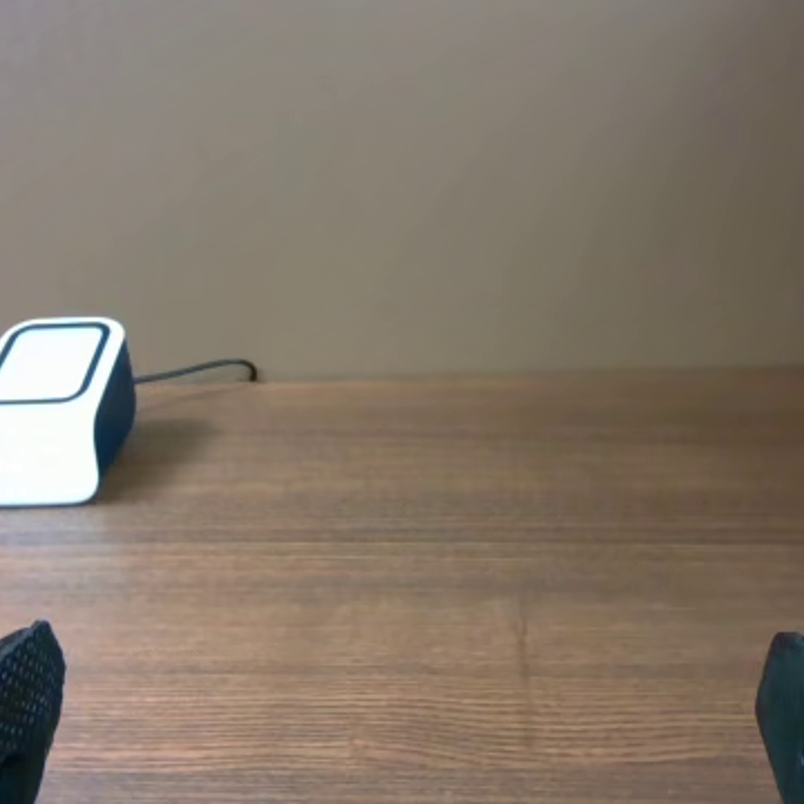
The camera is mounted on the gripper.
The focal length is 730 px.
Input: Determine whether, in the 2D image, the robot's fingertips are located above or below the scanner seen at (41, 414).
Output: below
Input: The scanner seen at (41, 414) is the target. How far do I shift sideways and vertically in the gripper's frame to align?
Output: 23.3 centimetres left, 12.4 centimetres down
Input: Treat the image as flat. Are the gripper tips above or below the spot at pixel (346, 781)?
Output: above
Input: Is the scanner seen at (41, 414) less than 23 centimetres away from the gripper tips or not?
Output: no
